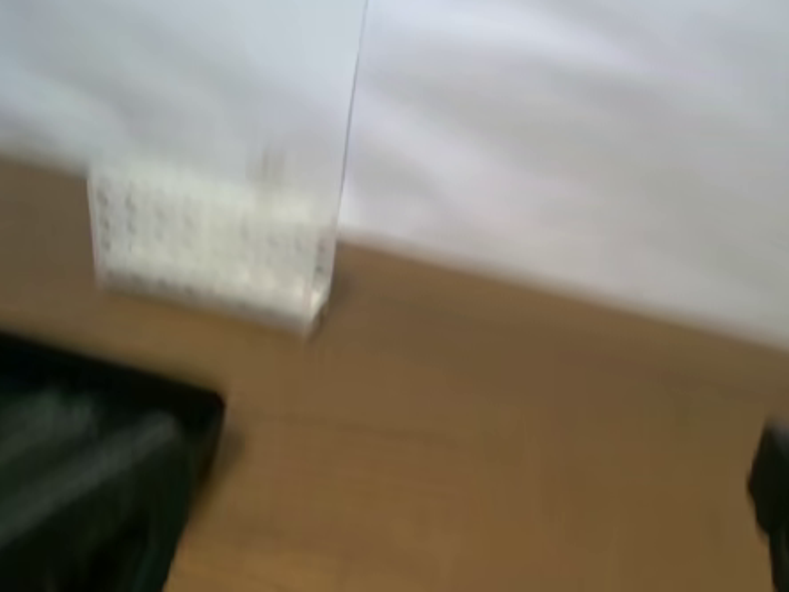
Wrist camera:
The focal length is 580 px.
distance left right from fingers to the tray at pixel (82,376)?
Should be 8.9 in left.
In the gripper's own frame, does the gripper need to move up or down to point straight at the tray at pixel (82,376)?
Shift down.
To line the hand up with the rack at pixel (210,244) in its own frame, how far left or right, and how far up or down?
Move the gripper 8.2 in left and 4.6 in down.
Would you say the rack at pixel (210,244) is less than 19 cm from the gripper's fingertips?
no
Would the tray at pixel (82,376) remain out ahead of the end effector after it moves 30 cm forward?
no
